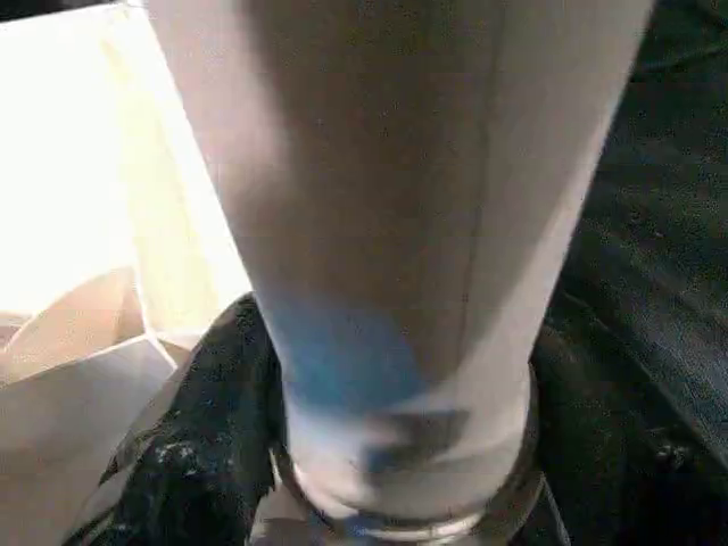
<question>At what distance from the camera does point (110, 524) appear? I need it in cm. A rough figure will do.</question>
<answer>5 cm</answer>
